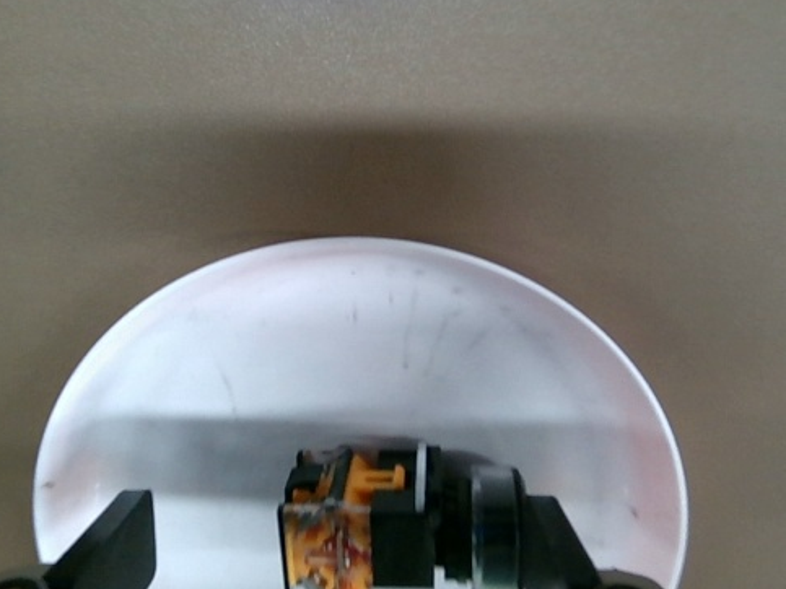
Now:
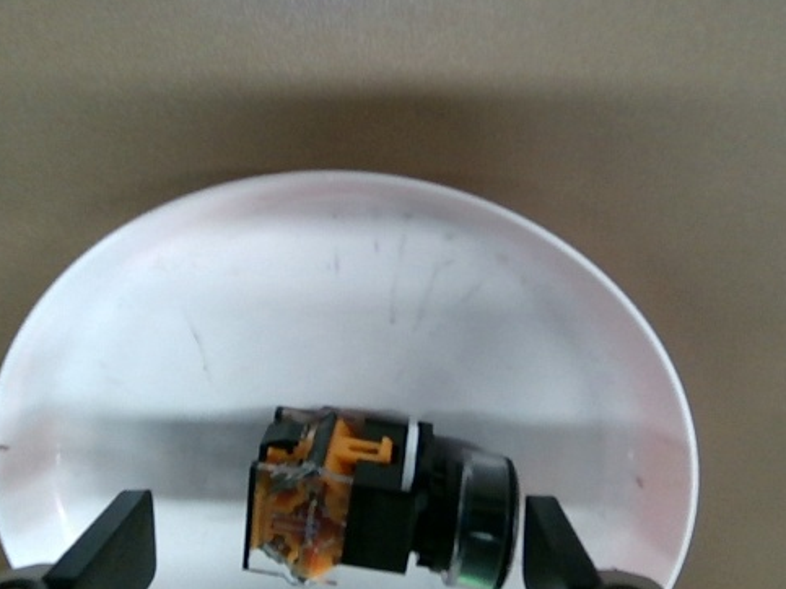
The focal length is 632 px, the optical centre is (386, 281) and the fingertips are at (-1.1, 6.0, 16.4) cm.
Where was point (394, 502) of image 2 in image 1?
[410, 523]
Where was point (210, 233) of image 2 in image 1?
[240, 289]
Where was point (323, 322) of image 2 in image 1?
[341, 368]
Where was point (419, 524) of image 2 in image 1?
[437, 541]
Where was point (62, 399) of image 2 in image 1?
[103, 441]
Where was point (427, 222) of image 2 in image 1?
[437, 277]
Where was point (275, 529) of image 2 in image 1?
[310, 564]
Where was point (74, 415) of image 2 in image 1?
[113, 455]
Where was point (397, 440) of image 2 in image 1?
[409, 466]
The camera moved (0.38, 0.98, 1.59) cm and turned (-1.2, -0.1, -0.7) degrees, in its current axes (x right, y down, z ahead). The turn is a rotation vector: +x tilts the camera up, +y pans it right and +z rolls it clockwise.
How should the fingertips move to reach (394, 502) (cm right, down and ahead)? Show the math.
In image 1: (410, 523)
Lens distortion: small
Without the rotation = (410, 523) rotated by (1.2, 0.1, 0.7) degrees = (408, 508)
Parallax in x = 408 − 394 = 14 px
Pixels from centre = 408 − 386 = 22 px
Depth = (focal length × move right − pixels from centre × move ahead) ÷ parallax = (632 × 0.38 − 22 × 1.59) ÷ 14 = (240.16 − 34.98) ÷ 14 = 205.18 ÷ 14 = 14.7 cm
Right of the camera = (x − centre x) × depth ÷ focal length = (394 − 386) × 14.7 ÷ 632 = 0.2 cm
Down from the camera = (y − centre y) × depth ÷ focal length = (502 − 281) × 14.7 ÷ 632 = 5.1 cm
From the fingertips = (right, down, depth) − fingertips = (0.2, 5.1, 14.7) − (-1.1, 6.0, 16.4) = (1.3, -0.9, -1.7) cm
Between the fingers? maybe
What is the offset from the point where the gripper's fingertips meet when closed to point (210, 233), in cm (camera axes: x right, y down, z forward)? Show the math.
In image 1: (240, 289)
Lens distortion: small
Without the rotation = (240, 289) rotated by (1.2, 0.1, 0.7) degrees = (241, 274)
Parallax in y = 274 − 233 = 41 px
Pixels from centre = 274 − 281 = -7 px
Depth = (focal length × move down − pixels from centre × move ahead) ÷ parallax = (632 × 0.98 − (-7) × 1.59) ÷ 41 = (619.36 − (-11.13)) ÷ 41 = 630.49 ÷ 41 = 15.4 cm
Right of the camera = (x − centre x) × depth ÷ focal length = (210 − 386) × 15.4 ÷ 632 = -4.3 cm
Down from the camera = (y − centre y) × depth ÷ focal length = (233 − 281) × 15.4 ÷ 632 = -1.2 cm
From the fingertips = (right, down, depth) − fingertips = (-4.3, -1.2, 15.4) − (-1.1, 6.0, 16.4) = (-3.2, -7.2, -1.0) cm
Between the fingers? no
